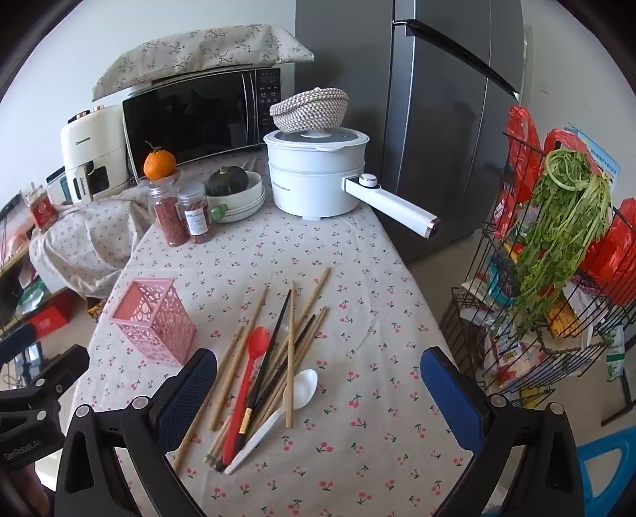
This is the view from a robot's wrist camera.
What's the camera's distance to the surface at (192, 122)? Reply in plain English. 48.7 centimeters.
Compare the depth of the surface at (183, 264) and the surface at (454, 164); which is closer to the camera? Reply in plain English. It looks like the surface at (183, 264) is nearer.
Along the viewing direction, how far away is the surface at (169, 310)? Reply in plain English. It's 26.0 centimeters away.
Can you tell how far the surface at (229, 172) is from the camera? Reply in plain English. 49.8 centimeters or so.
